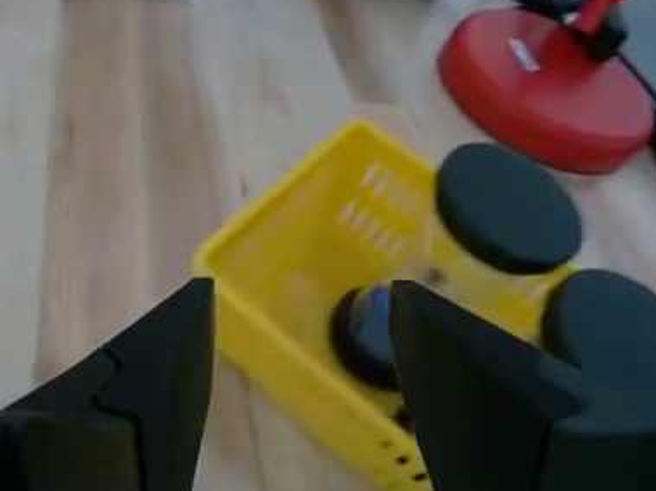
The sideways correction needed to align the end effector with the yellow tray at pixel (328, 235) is 2.6 cm to the right.
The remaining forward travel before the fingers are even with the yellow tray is 15.1 cm.
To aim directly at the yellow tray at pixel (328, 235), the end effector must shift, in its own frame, down.
